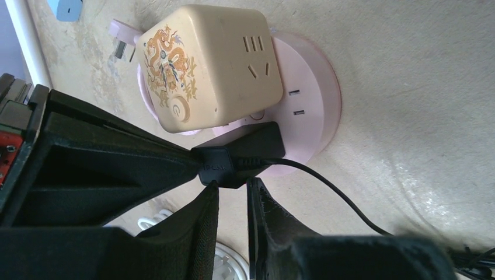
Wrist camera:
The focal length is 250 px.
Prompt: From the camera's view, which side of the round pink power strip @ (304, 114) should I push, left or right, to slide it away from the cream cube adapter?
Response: left

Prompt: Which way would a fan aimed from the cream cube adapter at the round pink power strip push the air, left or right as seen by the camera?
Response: right

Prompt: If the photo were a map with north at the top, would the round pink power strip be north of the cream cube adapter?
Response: no

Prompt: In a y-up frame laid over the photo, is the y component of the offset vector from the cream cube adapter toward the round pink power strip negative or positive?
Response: negative

